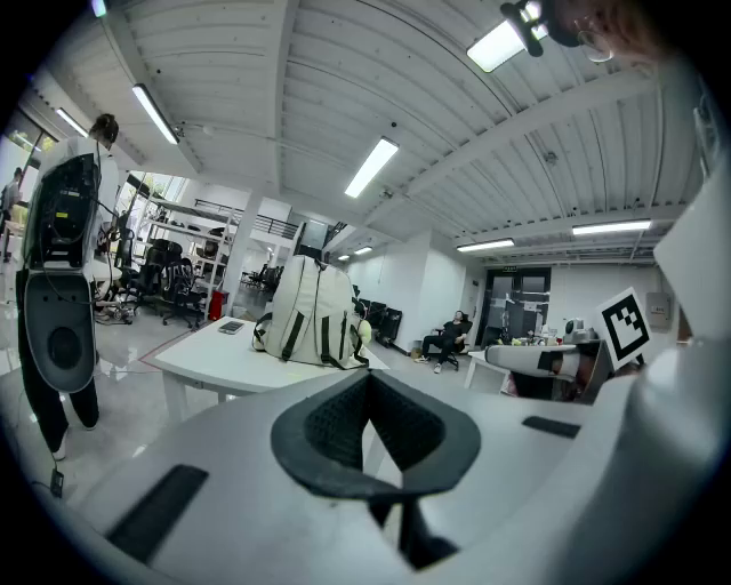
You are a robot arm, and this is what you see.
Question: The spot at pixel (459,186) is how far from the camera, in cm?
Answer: It's roughly 218.7 cm from the lens.

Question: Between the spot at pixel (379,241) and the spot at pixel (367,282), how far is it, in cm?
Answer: Straight line: 133.9 cm.

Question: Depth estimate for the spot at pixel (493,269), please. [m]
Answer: 4.621 m.

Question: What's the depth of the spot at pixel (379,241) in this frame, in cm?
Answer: Estimated at 512.8 cm.

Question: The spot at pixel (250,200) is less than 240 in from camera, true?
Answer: yes

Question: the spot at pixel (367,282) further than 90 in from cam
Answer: yes

